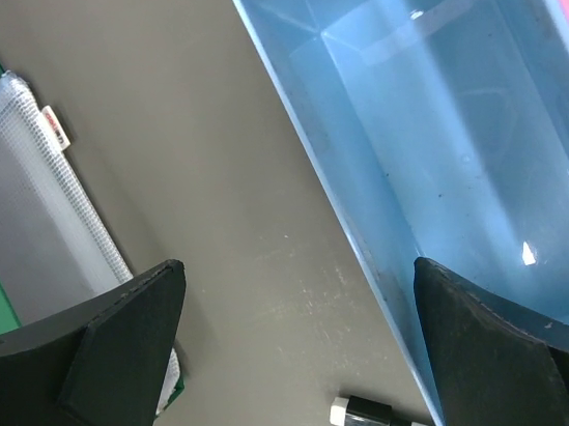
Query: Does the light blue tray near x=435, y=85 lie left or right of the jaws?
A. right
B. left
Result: A
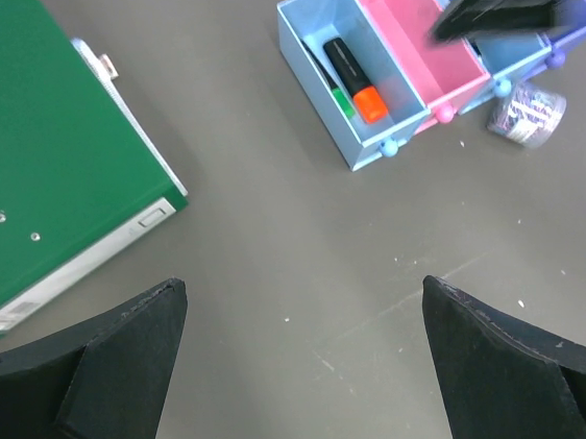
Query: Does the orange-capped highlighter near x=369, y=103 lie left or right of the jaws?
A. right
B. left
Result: A
